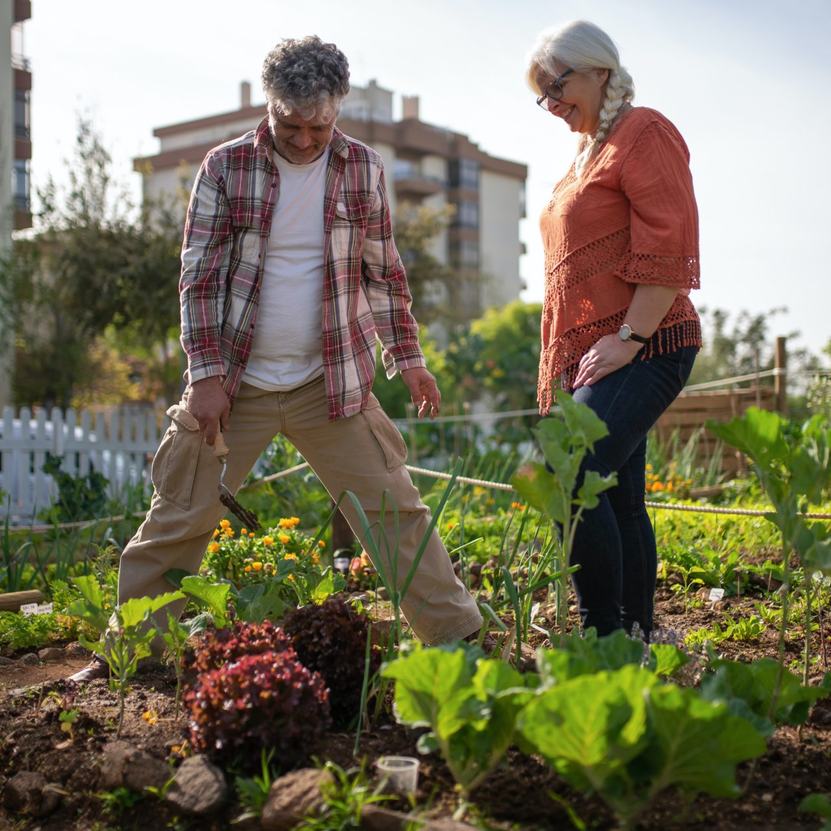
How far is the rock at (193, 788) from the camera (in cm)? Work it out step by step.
Endpoints: (177, 768), (223, 805)
True span ≈ 9.5 cm
Span in pixels = sqrt((223 - 177)^2 + (805 - 768)^2) = 59 px
Focal length ≈ 900 px
Depth = focal length * true span / span in pixels = 900 * 9.5 / 59 = 144.9 cm
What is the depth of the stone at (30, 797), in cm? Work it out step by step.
Endpoints: (2, 793), (66, 793)
True span ≈ 11.9 cm
Span in pixels = 66 - 2 = 64 px
Depth = focal length * true span / span in pixels = 900 * 11.9 / 64 = 167.3 cm
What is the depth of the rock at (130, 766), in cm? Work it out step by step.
Endpoints: (99, 767), (168, 767)
True span ≈ 12.0 cm
Span in pixels = 168 - 99 = 69 px
Depth = focal length * true span / span in pixels = 900 * 12.0 / 69 = 156.5 cm
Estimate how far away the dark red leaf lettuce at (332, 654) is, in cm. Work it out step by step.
Endpoints: (291, 611), (351, 720)
True span ≈ 25.3 cm
Span in pixels = sqrt((351 - 291)^2 + (720 - 611)^2) = 124 px
Depth = focal length * true span / span in pixels = 900 * 25.3 / 124 = 183.6 cm
